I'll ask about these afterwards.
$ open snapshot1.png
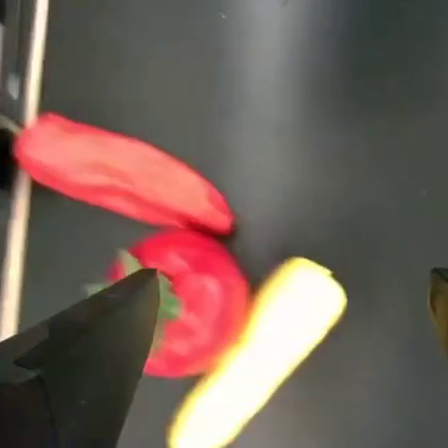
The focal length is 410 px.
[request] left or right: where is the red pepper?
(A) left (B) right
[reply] (A)
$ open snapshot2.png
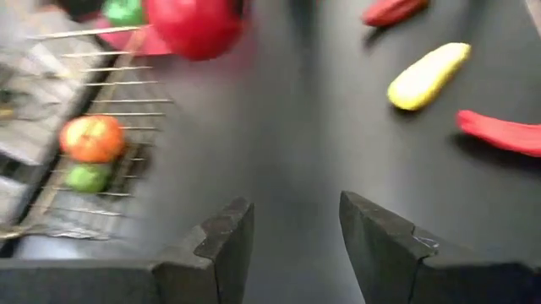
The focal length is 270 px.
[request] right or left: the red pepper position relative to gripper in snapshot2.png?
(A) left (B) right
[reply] (B)
